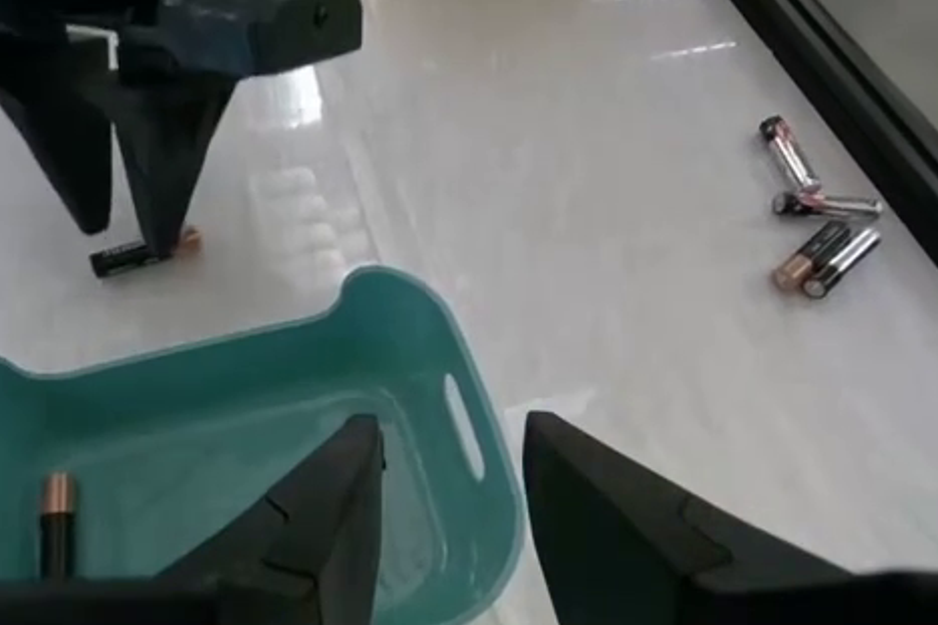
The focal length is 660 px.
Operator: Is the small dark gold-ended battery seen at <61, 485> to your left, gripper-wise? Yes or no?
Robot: yes
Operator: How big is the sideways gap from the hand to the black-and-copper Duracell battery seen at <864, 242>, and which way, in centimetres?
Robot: Should be 19.1 centimetres to the right.
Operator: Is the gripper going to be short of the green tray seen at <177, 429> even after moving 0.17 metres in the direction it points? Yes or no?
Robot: no
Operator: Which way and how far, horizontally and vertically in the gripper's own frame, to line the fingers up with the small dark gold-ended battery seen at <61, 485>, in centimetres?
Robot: You'd move 12.1 centimetres to the left and 6.5 centimetres down.
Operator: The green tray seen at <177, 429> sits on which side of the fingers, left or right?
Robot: Left, as far as I can tell.
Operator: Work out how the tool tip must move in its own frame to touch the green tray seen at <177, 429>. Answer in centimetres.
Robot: The TCP reaches the green tray seen at <177, 429> after a tool-frame translation of 8.7 centimetres to the left, 5.5 centimetres down and 11.1 centimetres forward.
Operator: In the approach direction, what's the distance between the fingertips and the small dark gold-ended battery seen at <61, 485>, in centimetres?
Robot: Something like 9.0 centimetres.
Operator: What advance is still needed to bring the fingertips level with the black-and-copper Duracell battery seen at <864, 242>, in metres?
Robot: Roughly 0.178 metres ahead of the tips.
